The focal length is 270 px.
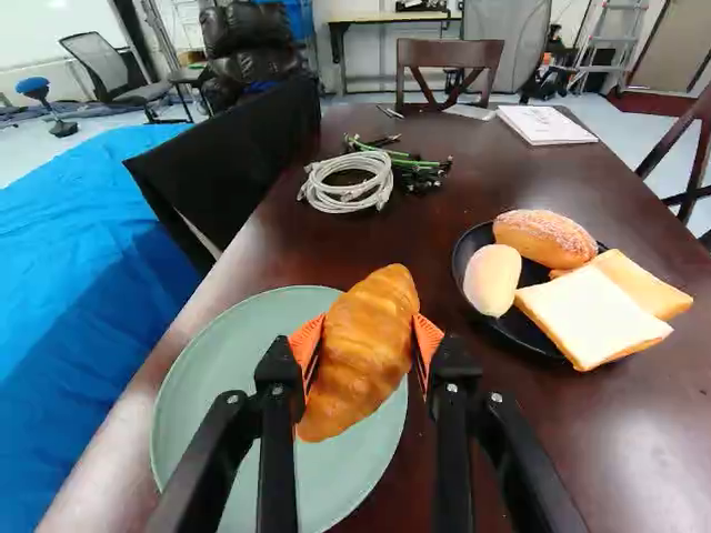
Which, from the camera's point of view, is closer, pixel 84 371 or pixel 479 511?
pixel 479 511

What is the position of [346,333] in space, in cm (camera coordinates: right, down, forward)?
(-1.2, 3.4, 16.0)

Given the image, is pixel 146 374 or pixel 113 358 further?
pixel 113 358

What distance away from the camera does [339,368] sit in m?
0.153

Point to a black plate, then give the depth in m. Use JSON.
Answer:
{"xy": [520, 330], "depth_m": 0.319}

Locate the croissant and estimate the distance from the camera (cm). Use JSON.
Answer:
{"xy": [362, 351], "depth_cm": 15.3}

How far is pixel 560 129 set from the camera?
2.365 ft

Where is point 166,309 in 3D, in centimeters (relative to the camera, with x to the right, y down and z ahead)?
(-68.8, 10.6, 90.2)

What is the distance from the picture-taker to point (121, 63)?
2.454m

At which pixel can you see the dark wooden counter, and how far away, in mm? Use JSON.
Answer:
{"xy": [622, 444], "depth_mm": 245}

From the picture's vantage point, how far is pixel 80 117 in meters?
3.487

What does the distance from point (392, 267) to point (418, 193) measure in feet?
1.267

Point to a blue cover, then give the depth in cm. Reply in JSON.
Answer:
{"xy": [90, 332], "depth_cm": 67.7}

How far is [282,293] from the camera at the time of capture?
35.9cm

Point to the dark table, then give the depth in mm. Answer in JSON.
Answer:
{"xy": [478, 176], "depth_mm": 589}

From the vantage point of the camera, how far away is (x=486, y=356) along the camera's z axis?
1.013 feet

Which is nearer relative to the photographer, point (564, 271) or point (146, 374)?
point (146, 374)

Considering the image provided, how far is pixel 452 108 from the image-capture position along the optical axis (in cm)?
88.9

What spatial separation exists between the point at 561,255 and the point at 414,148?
48.2cm

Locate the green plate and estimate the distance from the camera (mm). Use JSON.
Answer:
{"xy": [207, 390], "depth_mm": 280}

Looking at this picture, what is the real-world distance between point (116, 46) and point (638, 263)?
4839mm

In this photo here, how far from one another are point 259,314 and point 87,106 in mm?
5644

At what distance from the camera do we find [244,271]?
0.408m
